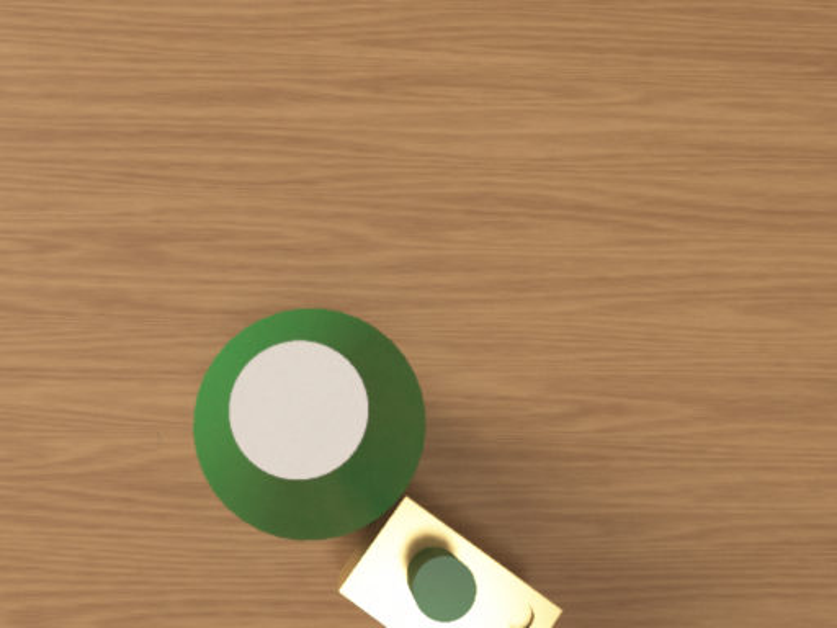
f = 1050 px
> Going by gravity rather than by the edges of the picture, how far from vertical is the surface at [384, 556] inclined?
90°.
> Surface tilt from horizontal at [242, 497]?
65°.
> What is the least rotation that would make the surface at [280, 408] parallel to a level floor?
0°.
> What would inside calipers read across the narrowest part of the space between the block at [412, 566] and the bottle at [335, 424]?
5 mm.
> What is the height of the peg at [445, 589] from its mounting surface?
40 mm.
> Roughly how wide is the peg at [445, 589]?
20 mm.
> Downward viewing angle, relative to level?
81°.
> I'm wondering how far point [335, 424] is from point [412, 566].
124 mm.
